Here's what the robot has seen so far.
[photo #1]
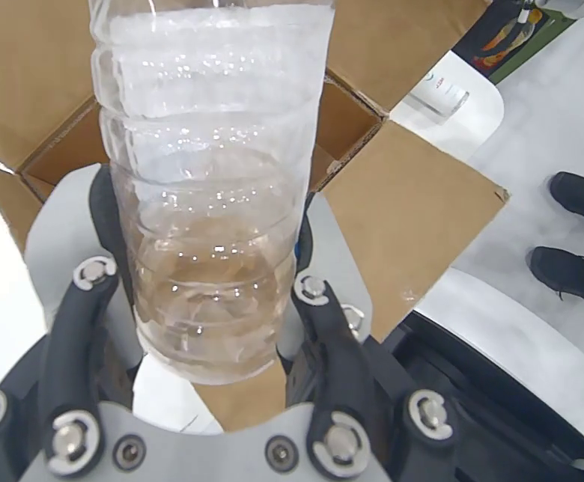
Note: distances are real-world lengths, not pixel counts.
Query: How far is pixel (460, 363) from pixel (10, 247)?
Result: 0.891 m.
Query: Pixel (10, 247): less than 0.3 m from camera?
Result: Nope.
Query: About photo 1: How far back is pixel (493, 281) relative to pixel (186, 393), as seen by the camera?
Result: 0.718 m.
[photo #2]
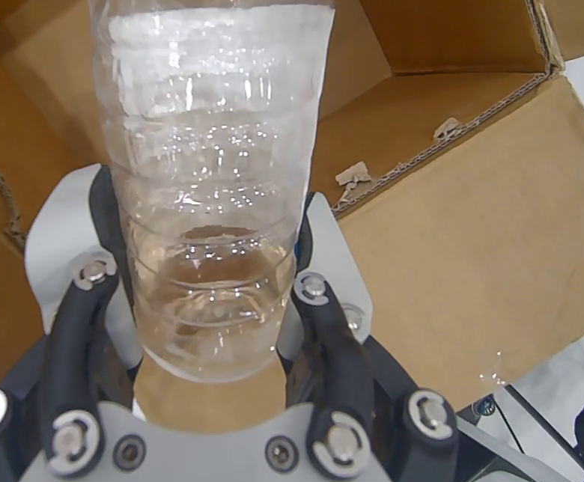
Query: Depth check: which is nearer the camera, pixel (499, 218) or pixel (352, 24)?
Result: Pixel (499, 218).
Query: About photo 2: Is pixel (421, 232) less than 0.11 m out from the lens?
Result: Nope.
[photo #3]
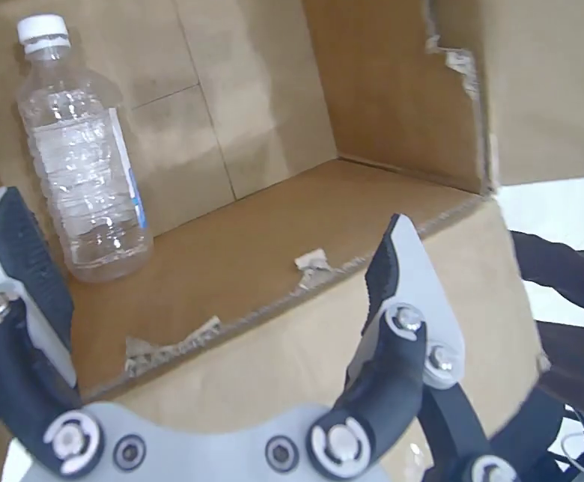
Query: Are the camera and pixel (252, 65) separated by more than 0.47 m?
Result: Nope.
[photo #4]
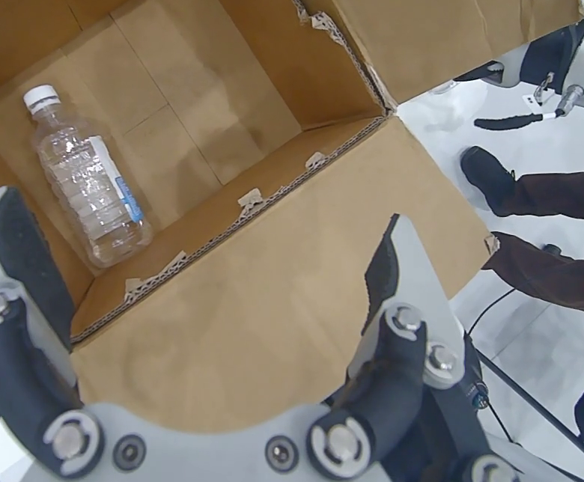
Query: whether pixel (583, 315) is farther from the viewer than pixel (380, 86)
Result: Yep.
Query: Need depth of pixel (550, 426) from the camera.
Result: 1.647 m.
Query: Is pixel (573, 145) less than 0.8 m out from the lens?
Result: Nope.
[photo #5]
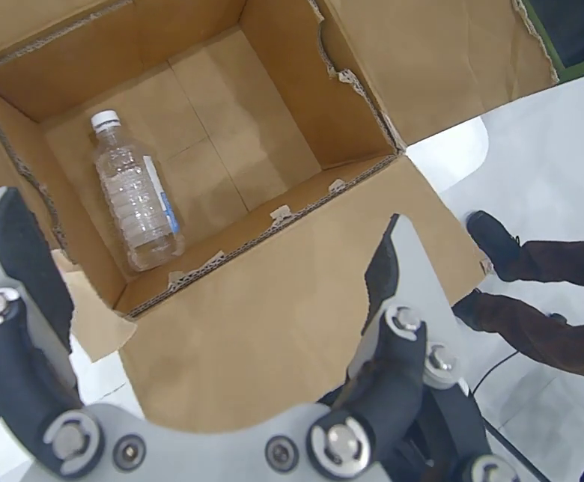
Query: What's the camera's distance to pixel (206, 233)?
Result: 0.435 m.
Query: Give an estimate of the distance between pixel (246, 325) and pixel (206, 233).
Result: 0.179 m.
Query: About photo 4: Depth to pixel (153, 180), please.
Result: 0.364 m.
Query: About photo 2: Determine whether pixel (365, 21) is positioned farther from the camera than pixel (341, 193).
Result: Yep.
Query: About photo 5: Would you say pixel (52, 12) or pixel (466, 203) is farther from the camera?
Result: Pixel (466, 203).
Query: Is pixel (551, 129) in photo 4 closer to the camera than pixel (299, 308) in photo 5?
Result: Nope.
